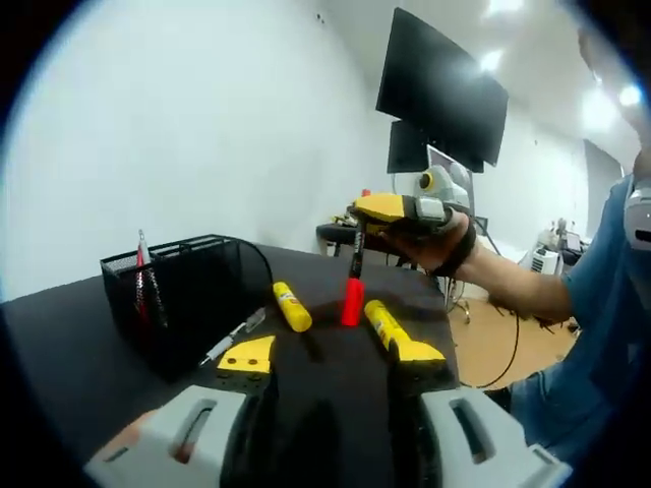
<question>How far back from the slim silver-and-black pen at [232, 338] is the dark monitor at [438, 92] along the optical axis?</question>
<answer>9.4 in</answer>
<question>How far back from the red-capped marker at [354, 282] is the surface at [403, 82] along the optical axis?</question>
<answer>9.2 in</answer>
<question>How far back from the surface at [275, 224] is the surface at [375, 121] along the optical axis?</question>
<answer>40.9 in</answer>
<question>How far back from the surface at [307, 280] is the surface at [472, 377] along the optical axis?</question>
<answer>17.5 in</answer>
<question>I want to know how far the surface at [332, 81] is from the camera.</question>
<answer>46.5 in</answer>
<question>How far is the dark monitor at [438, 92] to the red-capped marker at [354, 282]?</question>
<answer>24.7 in</answer>
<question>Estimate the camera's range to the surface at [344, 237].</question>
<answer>53.3 in</answer>
